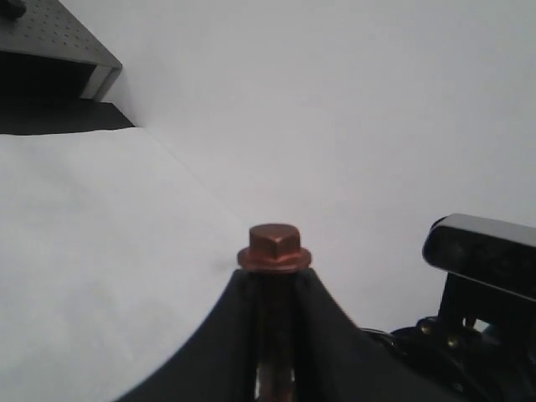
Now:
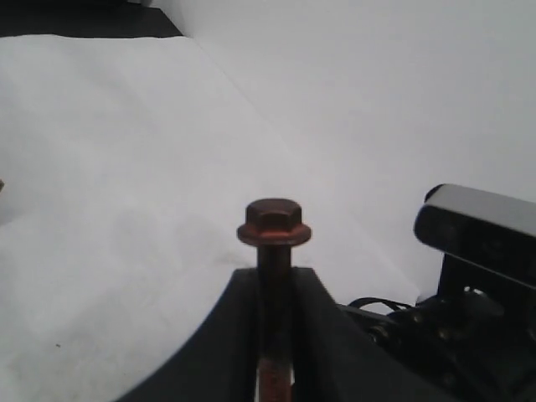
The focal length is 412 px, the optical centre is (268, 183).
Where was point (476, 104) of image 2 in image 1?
[404, 178]
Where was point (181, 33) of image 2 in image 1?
[133, 125]
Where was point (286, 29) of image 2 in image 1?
[231, 118]
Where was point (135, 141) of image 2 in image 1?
[82, 232]
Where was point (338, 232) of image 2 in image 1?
hidden
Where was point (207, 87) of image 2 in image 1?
[157, 173]
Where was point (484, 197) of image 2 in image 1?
moved
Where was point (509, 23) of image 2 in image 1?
[421, 108]
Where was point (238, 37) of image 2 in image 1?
[186, 126]
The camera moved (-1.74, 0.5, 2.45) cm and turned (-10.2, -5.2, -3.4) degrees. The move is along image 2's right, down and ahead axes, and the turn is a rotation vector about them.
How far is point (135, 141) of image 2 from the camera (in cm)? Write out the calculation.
Match in image 1: (82, 232)
Lens distortion: small
Corrected for the turn = (82, 232) rotated by (10.2, 5.2, 3.4) degrees = (126, 148)
Shift in x = 126 - 135 = -9 px, too small to triangulate
Depth by eye ≈ 44.4 cm
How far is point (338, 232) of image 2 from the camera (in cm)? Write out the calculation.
Match in image 1: hidden, so can't triangulate
Depth by eye ≈ 60.9 cm
